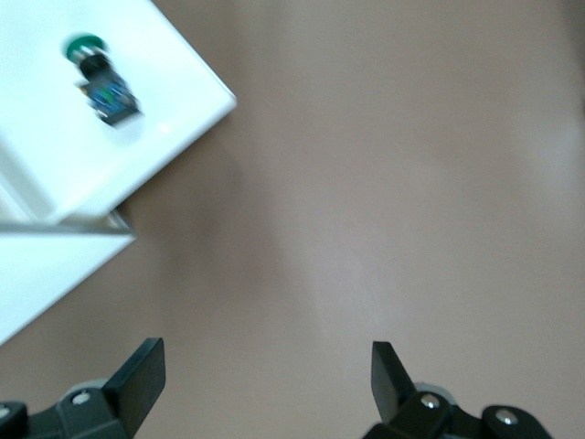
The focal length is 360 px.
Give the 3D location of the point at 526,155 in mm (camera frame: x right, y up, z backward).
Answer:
(280, 80, -425)

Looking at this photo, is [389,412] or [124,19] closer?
[389,412]

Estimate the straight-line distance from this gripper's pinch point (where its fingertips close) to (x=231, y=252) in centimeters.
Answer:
26.7

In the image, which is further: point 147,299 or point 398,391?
point 147,299

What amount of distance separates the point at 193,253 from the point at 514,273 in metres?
0.38

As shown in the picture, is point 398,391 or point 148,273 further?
point 148,273

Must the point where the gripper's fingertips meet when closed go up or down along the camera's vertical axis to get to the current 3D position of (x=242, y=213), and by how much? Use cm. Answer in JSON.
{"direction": "up", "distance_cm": 6.9}

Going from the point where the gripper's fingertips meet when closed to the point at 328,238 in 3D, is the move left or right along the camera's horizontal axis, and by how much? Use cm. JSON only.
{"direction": "right", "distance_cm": 5.1}

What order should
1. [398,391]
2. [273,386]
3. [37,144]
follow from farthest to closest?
[273,386], [37,144], [398,391]

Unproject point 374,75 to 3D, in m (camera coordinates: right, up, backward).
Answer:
(0.097, 0.178, -0.431)

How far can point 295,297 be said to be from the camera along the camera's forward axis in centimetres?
41.9

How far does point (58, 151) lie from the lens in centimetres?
35.6

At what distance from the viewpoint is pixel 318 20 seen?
1.427 feet

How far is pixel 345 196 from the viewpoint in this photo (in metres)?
0.42

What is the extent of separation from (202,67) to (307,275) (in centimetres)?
25.5

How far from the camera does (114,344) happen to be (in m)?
0.42

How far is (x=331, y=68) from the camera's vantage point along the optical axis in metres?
0.43

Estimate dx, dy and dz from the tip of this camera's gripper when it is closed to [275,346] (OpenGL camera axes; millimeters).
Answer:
(-12, -88, -253)

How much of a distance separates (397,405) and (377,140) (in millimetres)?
357

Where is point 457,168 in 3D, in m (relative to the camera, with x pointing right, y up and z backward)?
(0.196, 0.063, -0.425)

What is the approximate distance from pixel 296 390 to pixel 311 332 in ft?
0.23

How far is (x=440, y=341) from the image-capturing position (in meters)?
0.41

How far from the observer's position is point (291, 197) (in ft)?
1.39

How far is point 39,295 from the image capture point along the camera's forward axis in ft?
1.29

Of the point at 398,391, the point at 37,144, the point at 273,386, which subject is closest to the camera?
the point at 398,391

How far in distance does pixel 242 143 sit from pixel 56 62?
20.7 centimetres

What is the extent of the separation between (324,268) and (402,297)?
0.10 m
